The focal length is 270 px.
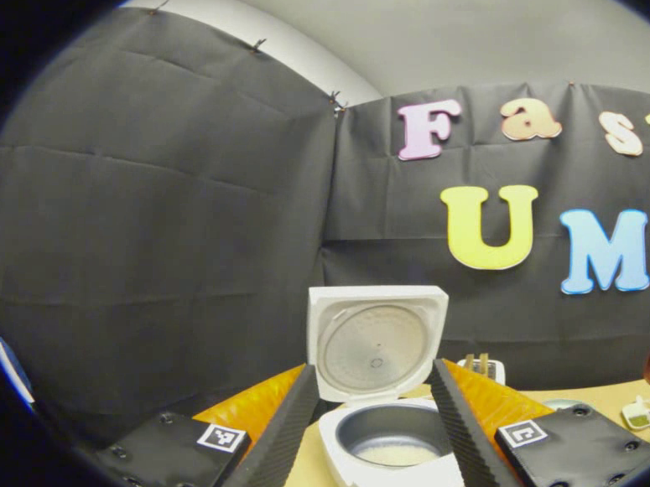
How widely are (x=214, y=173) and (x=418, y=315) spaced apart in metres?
0.800

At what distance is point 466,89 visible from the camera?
3.079 feet

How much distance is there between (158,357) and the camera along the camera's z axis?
63.6 centimetres

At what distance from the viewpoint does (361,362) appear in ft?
1.524

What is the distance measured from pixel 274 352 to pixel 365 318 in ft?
2.304

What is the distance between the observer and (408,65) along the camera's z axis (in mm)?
2183

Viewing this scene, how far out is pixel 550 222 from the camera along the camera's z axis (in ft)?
2.201

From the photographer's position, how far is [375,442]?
411 millimetres

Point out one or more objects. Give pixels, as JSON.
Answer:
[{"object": "pot", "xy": [394, 452]}]

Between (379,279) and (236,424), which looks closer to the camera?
(236,424)

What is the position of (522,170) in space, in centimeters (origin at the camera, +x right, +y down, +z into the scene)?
(70.8, -31.6, 75.2)

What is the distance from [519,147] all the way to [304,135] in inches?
38.38

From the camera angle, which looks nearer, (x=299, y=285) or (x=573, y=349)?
(x=573, y=349)

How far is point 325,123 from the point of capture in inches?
53.54

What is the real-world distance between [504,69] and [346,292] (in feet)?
9.325

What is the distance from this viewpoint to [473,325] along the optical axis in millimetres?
791

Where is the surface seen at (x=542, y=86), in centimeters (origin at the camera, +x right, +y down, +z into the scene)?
(90.4, -81.4, 67.9)

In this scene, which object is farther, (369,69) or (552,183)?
(369,69)
